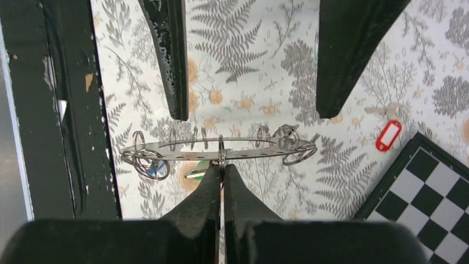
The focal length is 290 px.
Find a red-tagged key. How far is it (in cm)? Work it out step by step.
Position in the image: (391, 132)
Edge pixels: (379, 150), (398, 121)
Apparent span = √((398 − 379)² + (150 − 121)²) = 35 px
True span ≈ 4.9 cm
Distance from the camera = focal length × true span ÷ apparent span = 290 × 4.9 ÷ 35 = 40.6 cm
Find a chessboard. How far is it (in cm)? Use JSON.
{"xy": [431, 196], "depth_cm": 39.1}
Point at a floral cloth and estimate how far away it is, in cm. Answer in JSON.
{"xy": [431, 72], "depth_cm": 40.0}
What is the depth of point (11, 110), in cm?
39.3
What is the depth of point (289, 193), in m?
0.409
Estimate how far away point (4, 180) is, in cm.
40.0
